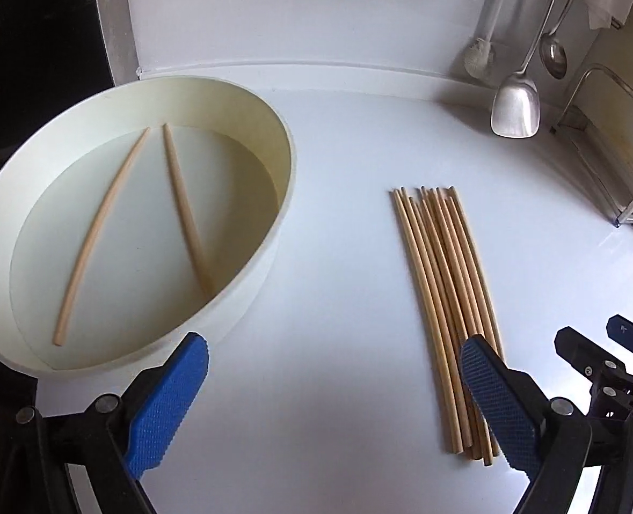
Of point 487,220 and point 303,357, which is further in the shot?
point 487,220

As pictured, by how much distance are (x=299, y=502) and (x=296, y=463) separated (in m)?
0.027

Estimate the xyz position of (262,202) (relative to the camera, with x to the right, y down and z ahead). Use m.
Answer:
(-0.043, -0.044, 0.258)

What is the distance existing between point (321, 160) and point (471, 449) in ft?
0.967

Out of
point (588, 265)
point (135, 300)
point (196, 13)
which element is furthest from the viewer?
point (196, 13)

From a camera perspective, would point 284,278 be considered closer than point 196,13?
Yes

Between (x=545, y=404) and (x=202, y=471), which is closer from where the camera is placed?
(x=545, y=404)

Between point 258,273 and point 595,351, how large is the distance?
0.194 meters

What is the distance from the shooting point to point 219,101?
10.89 inches

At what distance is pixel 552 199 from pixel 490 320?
22.5cm

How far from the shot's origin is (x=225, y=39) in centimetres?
34.8

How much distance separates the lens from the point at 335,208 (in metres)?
0.295

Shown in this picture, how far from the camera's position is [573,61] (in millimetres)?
344

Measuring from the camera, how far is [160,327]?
0.194 metres

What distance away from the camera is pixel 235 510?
154mm

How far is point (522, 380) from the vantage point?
76mm

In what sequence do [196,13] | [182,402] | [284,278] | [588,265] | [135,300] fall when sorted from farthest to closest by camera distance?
[196,13] > [588,265] > [284,278] > [135,300] > [182,402]

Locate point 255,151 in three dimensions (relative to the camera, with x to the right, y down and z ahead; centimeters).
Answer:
(-5.6, -9.5, 28.5)

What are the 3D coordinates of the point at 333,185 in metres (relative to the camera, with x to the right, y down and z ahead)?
(0.016, -0.068, 0.310)

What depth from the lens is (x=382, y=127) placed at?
0.374 metres

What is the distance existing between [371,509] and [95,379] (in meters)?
0.174

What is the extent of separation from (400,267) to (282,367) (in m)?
0.125

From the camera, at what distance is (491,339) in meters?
0.227
